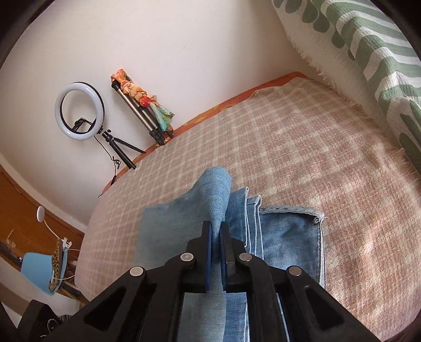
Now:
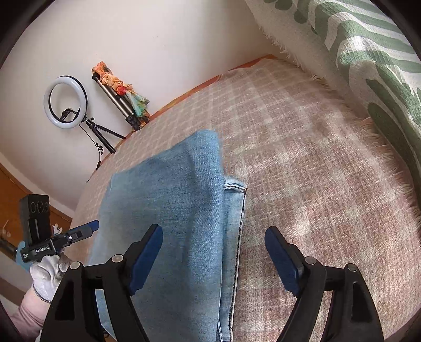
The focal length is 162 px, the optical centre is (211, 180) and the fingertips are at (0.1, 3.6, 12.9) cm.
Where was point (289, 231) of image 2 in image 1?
[362, 251]
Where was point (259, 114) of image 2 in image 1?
[314, 141]
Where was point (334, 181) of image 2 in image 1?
[386, 207]
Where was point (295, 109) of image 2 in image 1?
[346, 139]
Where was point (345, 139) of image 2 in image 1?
[389, 169]
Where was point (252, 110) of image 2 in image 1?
[306, 136]
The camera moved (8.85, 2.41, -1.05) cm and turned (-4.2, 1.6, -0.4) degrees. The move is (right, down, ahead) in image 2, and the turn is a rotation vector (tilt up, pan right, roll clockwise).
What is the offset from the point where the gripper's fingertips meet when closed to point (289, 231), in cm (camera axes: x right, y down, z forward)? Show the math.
Same point in image 1: (362, 251)
Lens distortion: too large to triangulate
Estimated depth ≈ 12.5 cm
Right of the camera ≈ 6.8 cm
Down from the camera ≈ 4.4 cm
From the fingertips = (right, down, depth) - fingertips = (6.8, 4.4, 12.5) - (0.1, 3.6, 12.9) = (6.7, 0.8, -0.4) cm
Between the fingers? no
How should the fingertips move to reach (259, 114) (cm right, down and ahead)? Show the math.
Same point in image 1: (314, 141)
Lens distortion: too large to triangulate
Estimated depth ≈ 23.1 cm
Right of the camera ≈ 7.5 cm
Down from the camera ≈ -10.4 cm
From the fingertips = (right, down, depth) - fingertips = (7.5, -10.4, 23.1) - (0.1, 3.6, 12.9) = (7.4, -14.0, 10.2) cm
Between the fingers? no
